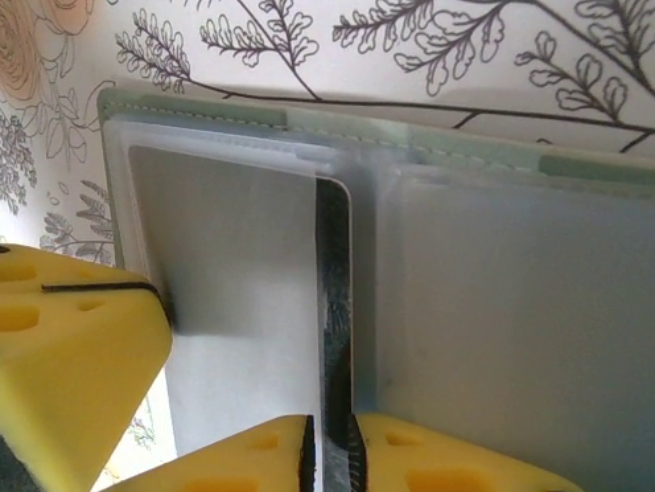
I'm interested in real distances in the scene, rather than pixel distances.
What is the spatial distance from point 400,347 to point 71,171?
11.2cm

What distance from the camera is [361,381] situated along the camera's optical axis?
9.3 centimetres

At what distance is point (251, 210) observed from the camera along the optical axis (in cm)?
9.9

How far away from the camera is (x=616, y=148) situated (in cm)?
6.0

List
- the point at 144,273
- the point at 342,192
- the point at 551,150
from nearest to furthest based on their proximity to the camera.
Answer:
the point at 551,150 → the point at 342,192 → the point at 144,273

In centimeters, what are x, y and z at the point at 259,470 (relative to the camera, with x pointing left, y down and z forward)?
(0.9, 3.0, 7.0)

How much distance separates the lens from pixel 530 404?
7.4 centimetres

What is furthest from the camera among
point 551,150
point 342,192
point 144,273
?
point 144,273

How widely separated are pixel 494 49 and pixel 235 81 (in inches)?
1.92

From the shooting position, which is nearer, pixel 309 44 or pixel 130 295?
pixel 309 44

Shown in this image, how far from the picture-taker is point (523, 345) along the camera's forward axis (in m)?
0.07

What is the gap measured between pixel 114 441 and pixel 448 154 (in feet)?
0.27

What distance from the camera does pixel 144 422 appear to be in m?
0.17

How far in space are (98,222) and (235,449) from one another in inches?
3.77

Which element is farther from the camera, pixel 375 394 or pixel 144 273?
pixel 144 273

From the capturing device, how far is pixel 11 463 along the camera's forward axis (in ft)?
0.27

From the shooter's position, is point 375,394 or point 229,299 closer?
point 375,394

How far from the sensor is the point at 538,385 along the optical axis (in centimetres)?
7.3

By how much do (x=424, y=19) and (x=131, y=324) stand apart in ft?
0.26

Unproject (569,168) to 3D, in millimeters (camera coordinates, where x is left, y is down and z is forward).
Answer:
(-30, -10, 63)

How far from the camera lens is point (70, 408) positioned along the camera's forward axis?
0.289 feet

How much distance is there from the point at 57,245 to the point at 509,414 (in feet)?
0.50

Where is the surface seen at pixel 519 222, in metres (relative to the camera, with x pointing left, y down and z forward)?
(-0.025, -0.003, 0.068)
